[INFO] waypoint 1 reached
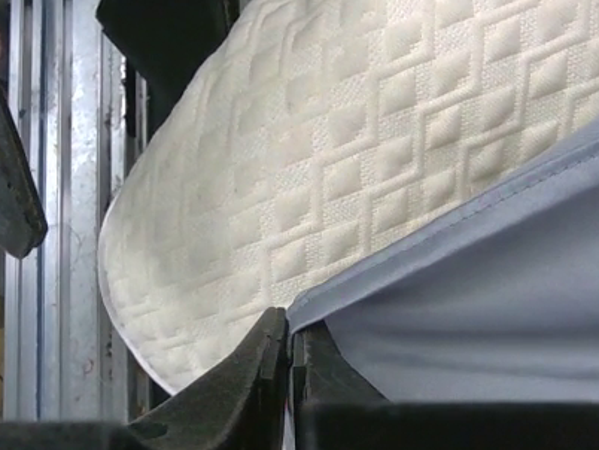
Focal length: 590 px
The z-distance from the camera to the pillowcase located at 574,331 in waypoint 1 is 7 inches.
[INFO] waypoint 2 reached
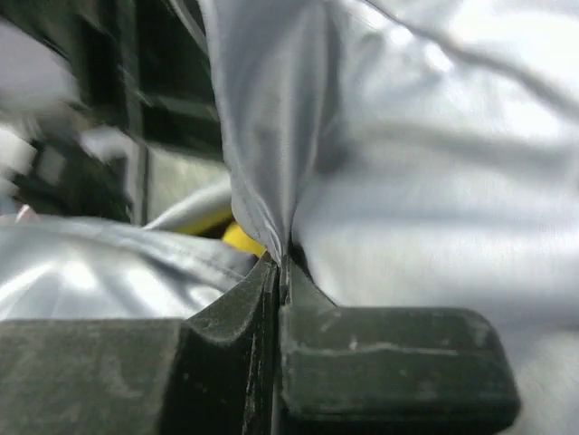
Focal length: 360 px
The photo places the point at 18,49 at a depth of 23 inches.
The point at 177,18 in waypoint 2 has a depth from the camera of 6 inches.
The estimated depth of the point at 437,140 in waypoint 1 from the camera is 6 inches.
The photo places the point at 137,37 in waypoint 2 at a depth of 6 inches.
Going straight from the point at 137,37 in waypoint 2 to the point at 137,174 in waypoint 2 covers 17 inches.
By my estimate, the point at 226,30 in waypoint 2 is 6 inches from the camera.
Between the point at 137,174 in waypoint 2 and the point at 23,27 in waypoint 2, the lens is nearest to the point at 23,27 in waypoint 2.
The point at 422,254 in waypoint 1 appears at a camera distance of 6 inches.
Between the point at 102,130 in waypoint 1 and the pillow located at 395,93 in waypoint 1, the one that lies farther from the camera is the point at 102,130 in waypoint 1.
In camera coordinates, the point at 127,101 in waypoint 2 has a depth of 6 inches.
